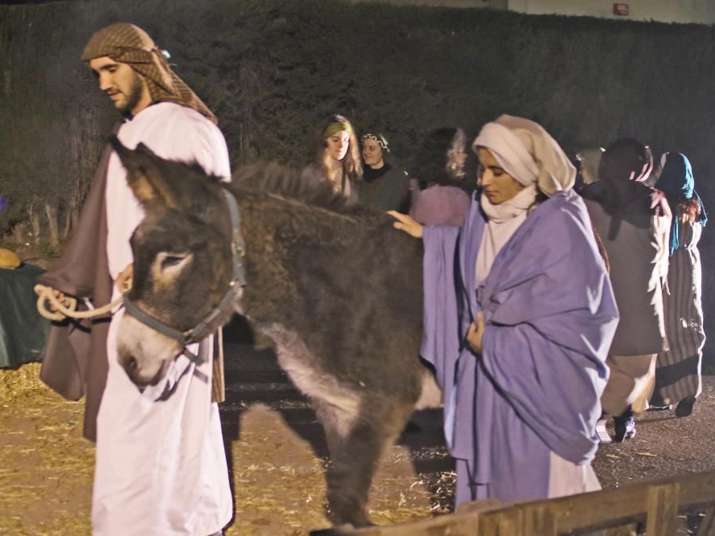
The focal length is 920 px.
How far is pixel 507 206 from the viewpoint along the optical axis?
3.52 meters

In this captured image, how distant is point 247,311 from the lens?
3829mm

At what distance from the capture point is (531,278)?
11.1 ft

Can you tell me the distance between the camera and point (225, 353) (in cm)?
987

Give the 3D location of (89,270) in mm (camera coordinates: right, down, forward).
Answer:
(-1171, 11, 4026)

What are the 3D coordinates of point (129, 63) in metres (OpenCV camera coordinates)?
(-0.98, -0.88, 3.95)

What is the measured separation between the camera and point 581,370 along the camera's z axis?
3.41 metres

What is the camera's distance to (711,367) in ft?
32.0

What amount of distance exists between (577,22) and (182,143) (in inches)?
321

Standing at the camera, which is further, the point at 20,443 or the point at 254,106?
the point at 254,106

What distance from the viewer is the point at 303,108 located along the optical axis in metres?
9.94

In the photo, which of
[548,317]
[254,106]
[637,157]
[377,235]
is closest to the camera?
[548,317]

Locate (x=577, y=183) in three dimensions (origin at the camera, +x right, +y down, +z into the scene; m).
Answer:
(1.76, -0.68, 7.42)

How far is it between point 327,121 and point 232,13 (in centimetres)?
333

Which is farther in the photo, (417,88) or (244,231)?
(417,88)

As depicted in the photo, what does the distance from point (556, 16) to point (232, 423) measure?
6537 millimetres

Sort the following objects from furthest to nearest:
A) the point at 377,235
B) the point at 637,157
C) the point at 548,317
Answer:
the point at 637,157
the point at 377,235
the point at 548,317

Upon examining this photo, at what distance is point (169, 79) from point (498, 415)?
202cm

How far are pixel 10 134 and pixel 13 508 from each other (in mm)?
5760

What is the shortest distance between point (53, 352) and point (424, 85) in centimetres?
678

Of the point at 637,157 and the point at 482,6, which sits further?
the point at 482,6

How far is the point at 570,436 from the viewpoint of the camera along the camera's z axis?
343 cm

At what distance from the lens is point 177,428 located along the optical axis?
13.1 feet
